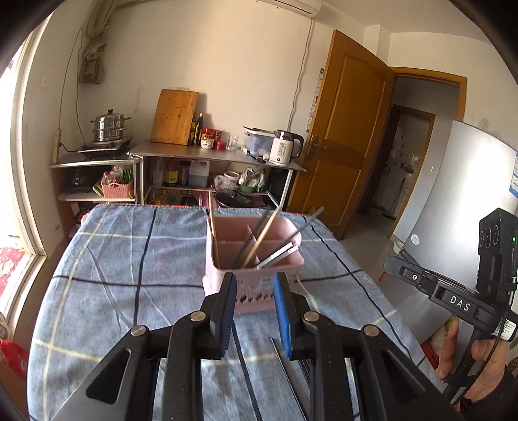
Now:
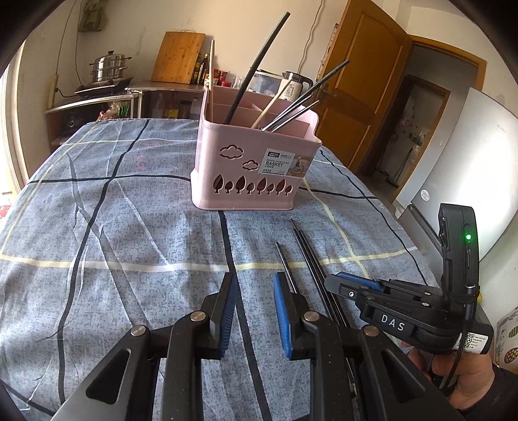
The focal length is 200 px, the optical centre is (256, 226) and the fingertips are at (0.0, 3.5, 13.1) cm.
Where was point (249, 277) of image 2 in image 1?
[254, 366]
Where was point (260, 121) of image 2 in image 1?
[255, 250]
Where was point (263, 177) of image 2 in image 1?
[259, 293]
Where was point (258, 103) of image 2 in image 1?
[252, 224]
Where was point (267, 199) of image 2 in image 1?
[264, 303]
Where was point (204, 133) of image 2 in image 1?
[213, 273]
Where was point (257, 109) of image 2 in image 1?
[253, 239]
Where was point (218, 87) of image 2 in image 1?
[219, 217]
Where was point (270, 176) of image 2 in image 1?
[265, 291]
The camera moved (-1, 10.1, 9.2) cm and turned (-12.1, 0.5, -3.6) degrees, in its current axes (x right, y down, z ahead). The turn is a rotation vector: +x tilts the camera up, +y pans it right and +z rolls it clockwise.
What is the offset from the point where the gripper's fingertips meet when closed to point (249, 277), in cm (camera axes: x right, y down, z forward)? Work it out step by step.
In image 1: (254, 366)
Lens distortion: too large to triangulate
Depth: about 19.0 cm
Right of the camera = (x - centre x) * depth / focal length = (249 - 256) * 19.0 / 200 = -0.7 cm
Down from the camera = (y - centre y) * depth / focal length = (277 - 226) * 19.0 / 200 = 4.8 cm
From the fingertips = (right, down, depth) - fingertips = (-0.7, 4.8, 19.0) - (0.0, 3.5, 13.1) = (-0.7, 1.3, 5.9) cm
Between the fingers? no
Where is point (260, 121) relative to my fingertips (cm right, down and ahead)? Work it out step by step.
In image 1: (255, 250)
Lens distortion: too large to triangulate
Depth: about 22.5 cm
Right of the camera: about 0.5 cm
Down from the camera: about -13.2 cm
From the fingertips = (right, down, depth) - fingertips = (0.5, -13.2, 22.5) - (0.0, 3.5, 13.1) = (0.5, -16.7, 9.4) cm
Between the fingers? no
